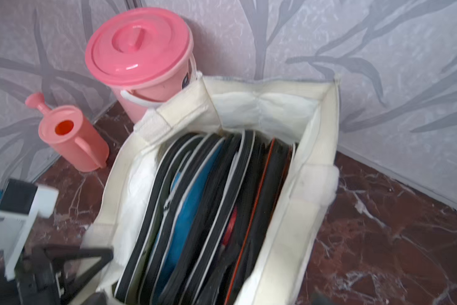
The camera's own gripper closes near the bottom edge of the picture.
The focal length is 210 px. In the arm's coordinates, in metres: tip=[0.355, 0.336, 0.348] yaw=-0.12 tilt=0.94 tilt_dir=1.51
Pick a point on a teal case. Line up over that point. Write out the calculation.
Teal case: at (189, 214)
Where the gripper would land: (218, 299)
Gap right in the picture ≈ -0.039 m
Gap up in the picture ≈ 0.097 m
Picture right, in the arm's axes = (cos(yaw), sin(yaw)) = (cos(-0.12), sin(-0.12)) = (0.993, -0.120)
Picture up, in the arm's axes = (-sin(yaw), cos(yaw)) = (0.120, 0.993)
Move = gap right * picture right + gap up * picture up = -0.039 * (0.993, -0.120) + 0.097 * (0.120, 0.993) = (-0.027, 0.101) m
Goal = tip + move = (0.355, 0.336) + (-0.027, 0.101) = (0.328, 0.437) m
Length of the move = sqrt((-0.027)^2 + 0.101^2) = 0.105 m
Lined up to begin with (within 0.02 m)? 0.105 >= 0.02, so no
